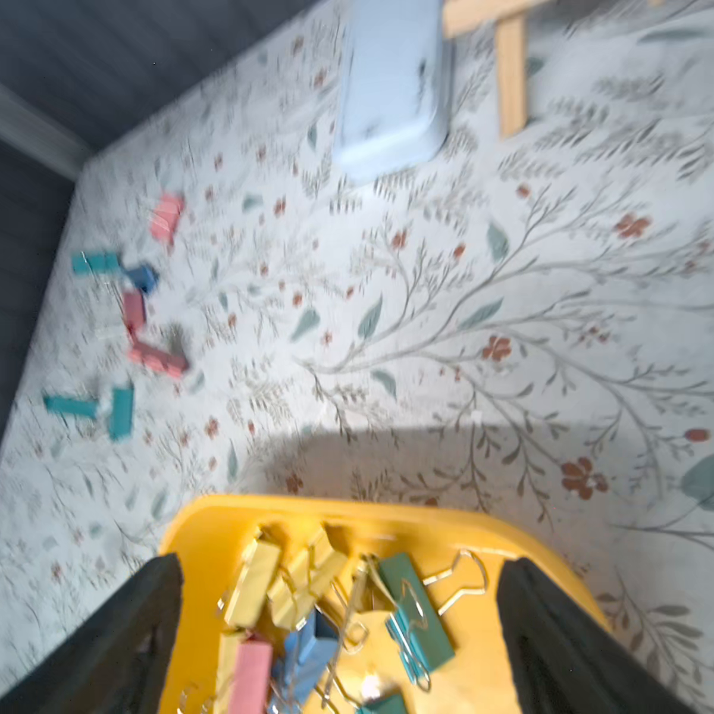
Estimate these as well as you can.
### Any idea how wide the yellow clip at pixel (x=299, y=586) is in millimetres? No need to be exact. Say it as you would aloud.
Twenty-six millimetres.

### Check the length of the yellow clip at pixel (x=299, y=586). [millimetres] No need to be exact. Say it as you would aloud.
Fifty-five millimetres.

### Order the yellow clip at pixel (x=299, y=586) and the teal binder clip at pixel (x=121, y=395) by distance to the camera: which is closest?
The yellow clip.

